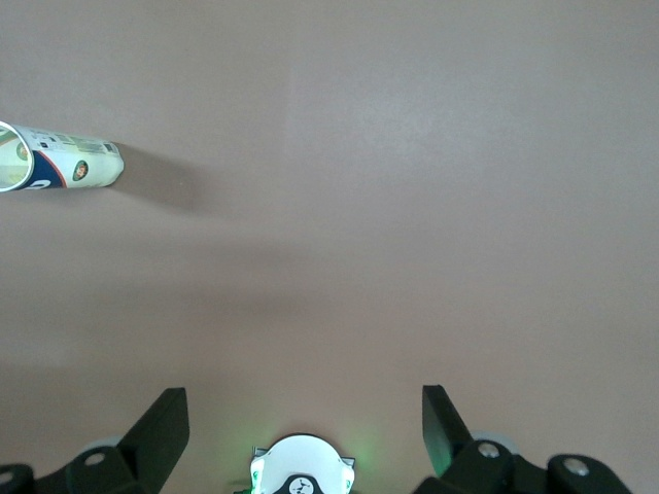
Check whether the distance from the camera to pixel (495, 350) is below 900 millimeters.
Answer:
yes
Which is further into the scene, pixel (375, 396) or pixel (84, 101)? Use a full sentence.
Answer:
Depth comparison of pixel (375, 396) and pixel (84, 101): the farther is pixel (375, 396).
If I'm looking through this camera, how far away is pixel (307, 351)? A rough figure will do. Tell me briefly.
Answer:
By my estimate, pixel (307, 351) is 687 millimeters from the camera.
